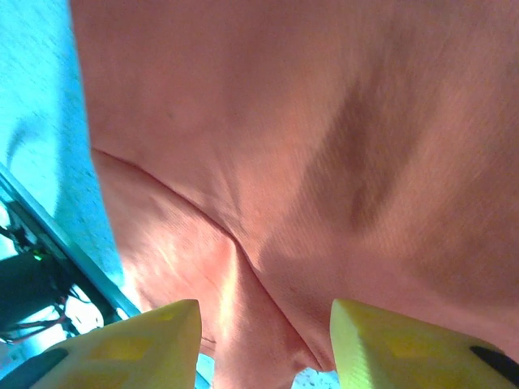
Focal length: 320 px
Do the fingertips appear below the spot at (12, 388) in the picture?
No.

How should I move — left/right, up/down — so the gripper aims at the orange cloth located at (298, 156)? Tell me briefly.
Move 1.2 centimetres right and 3.5 centimetres up.

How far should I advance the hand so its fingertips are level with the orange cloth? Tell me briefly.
Still 4.2 centimetres.

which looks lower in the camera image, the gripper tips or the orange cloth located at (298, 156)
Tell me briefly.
In the camera image, the gripper tips appear lower than the orange cloth located at (298, 156).

